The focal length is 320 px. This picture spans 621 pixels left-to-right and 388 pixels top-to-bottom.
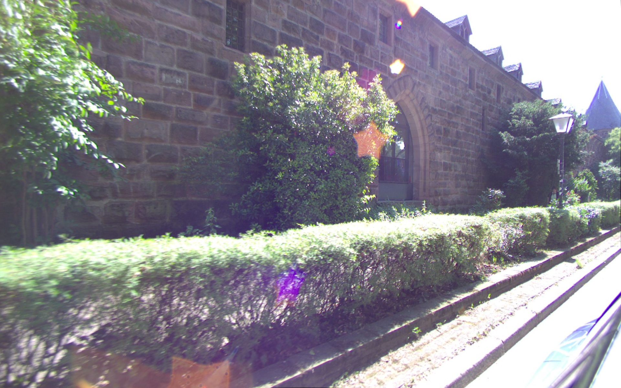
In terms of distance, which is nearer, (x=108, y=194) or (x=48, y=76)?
(x=48, y=76)

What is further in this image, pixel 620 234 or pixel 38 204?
pixel 620 234

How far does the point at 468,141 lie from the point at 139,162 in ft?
53.2

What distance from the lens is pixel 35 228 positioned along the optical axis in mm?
4776

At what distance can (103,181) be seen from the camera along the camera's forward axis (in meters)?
6.33

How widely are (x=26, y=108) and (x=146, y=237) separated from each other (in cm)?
335

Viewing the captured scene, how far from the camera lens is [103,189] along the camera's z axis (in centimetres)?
631

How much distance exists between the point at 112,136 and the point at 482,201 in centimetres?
1563

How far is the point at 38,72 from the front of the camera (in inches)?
131

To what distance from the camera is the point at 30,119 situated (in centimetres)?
430

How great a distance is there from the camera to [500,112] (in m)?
20.4

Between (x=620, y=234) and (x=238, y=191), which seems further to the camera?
(x=620, y=234)

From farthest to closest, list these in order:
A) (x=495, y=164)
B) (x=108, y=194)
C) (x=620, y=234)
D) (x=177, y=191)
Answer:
(x=495, y=164) → (x=620, y=234) → (x=177, y=191) → (x=108, y=194)

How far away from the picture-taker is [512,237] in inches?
220

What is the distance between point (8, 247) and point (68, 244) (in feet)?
2.28

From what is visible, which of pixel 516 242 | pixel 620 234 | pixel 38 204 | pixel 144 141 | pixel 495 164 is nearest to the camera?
pixel 38 204

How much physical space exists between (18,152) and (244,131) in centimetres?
492

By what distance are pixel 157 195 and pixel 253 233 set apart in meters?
2.22

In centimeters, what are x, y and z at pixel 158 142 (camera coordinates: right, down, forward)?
(-323, -101, 700)

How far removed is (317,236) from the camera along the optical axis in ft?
27.8

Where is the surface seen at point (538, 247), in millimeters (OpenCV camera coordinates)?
(5138, 1228, 7110)

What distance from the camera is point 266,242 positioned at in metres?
8.07

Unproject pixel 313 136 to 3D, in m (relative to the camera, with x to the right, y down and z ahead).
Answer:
(0.17, -1.14, 7.09)
